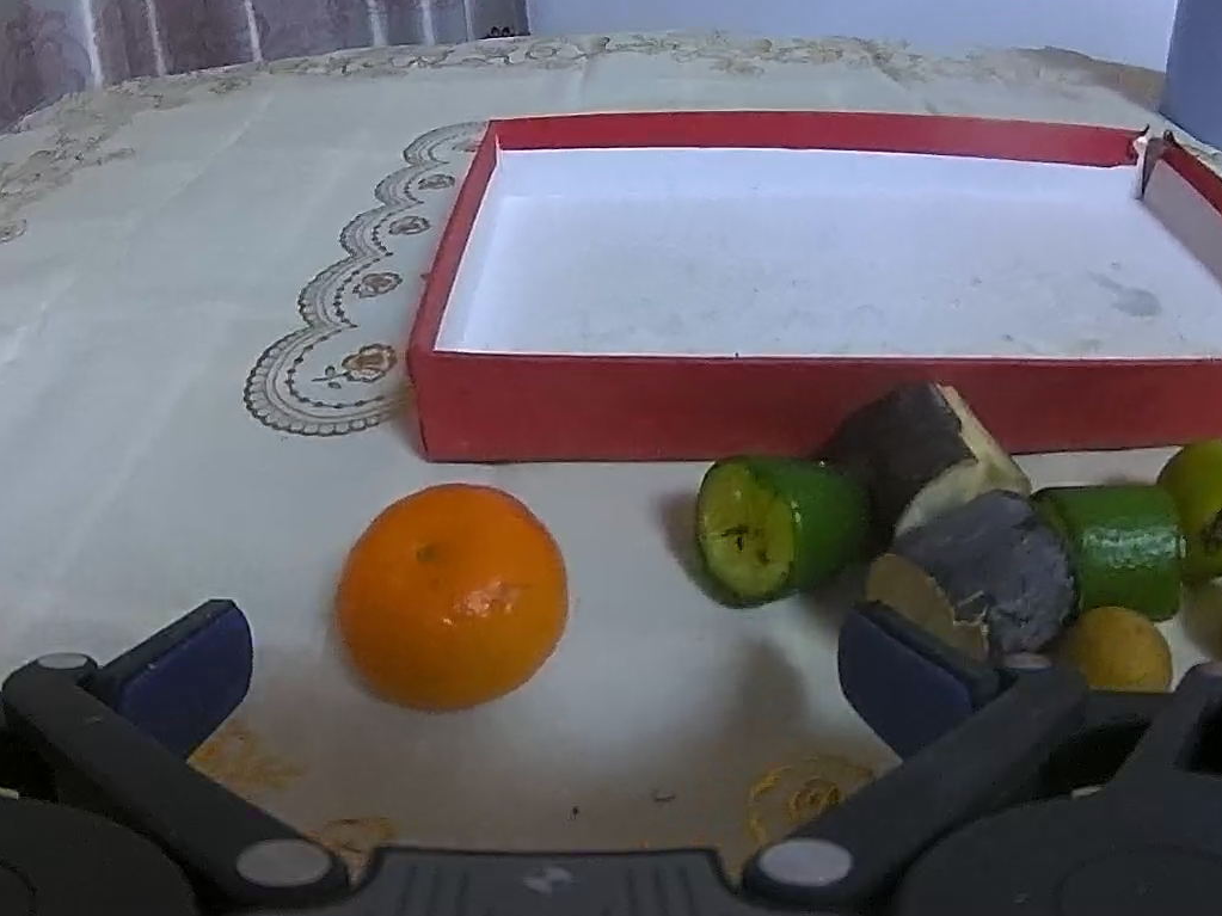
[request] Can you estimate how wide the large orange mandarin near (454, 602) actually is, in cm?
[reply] 4.3
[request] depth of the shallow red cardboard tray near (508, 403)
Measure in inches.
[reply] 8.5
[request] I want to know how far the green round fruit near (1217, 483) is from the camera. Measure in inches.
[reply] 6.4
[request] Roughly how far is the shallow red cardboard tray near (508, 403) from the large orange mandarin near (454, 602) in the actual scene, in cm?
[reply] 7.2
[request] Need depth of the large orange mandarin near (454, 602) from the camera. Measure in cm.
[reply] 15.3
